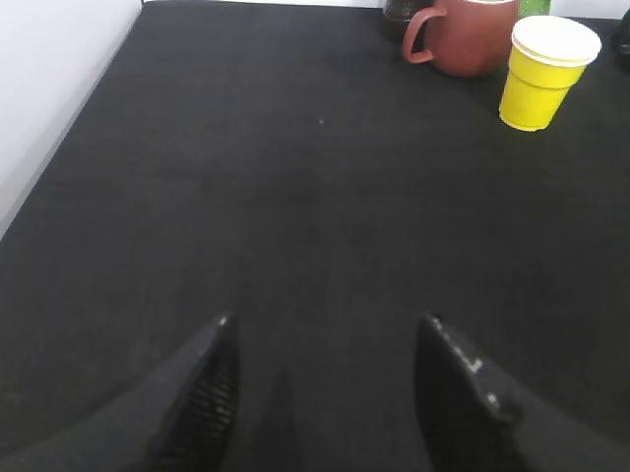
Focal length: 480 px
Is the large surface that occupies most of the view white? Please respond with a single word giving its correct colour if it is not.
Black

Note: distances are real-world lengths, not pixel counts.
How far is the point at (477, 194) located from the point at (403, 168)? Tell me briefly.
About 3 inches apart.

Estimate how far from the lens the point at (531, 273) is. Tell me briefly.
That's 14 inches.

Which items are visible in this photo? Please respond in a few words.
Mug, cup, dark surface, gripper fingers

The yellow cup at pixel (541, 74) from the maroon mug at pixel (468, 39), distance? Tell me briefly.
The distance is about 4 inches.

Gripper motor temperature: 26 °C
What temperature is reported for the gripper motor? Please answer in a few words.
26 °C

Order the point at (477, 194) and the maroon mug at pixel (468, 39) by distance to the camera: which is closest? Tell me briefly.
The point at (477, 194) is closer.

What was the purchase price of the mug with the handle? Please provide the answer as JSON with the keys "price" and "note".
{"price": null, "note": "The price cannot be determined from the photo."}

